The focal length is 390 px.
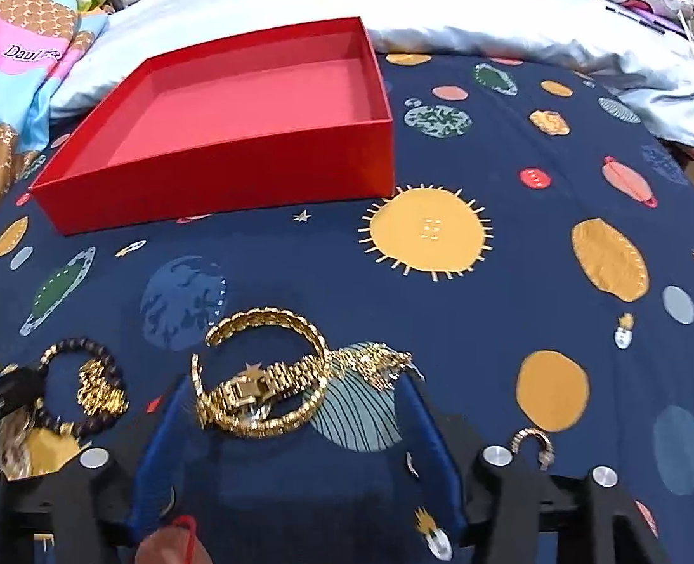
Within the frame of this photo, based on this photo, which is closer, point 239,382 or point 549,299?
point 239,382

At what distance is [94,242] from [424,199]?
0.21 m

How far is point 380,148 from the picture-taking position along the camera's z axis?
0.640 ft

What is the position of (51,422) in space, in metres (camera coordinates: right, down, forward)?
(-0.145, 0.072, 0.147)

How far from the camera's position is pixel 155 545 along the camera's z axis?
116 millimetres

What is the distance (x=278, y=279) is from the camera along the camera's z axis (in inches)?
7.56

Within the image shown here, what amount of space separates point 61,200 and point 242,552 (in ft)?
0.77

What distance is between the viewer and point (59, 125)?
1.275 feet

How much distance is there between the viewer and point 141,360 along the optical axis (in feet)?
0.56

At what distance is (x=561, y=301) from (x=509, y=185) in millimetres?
86

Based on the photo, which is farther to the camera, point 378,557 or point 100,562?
point 378,557

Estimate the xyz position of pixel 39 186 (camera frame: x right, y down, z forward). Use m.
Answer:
(-0.202, -0.065, 0.197)

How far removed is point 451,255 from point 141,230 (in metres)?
0.19

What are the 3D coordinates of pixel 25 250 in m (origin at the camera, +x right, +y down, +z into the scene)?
(-0.251, -0.025, 0.233)

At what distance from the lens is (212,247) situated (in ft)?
0.69

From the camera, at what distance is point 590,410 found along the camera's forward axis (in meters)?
0.14

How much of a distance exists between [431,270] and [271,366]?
0.09m

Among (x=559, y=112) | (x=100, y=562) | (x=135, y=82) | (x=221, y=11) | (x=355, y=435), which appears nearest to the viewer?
(x=100, y=562)

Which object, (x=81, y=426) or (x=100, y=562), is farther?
(x=81, y=426)

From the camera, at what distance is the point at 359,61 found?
1.174 feet

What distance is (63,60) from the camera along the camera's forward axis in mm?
421

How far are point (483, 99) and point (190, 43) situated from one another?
0.34 meters

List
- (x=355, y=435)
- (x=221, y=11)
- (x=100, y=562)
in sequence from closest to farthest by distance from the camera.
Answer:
(x=100, y=562), (x=355, y=435), (x=221, y=11)
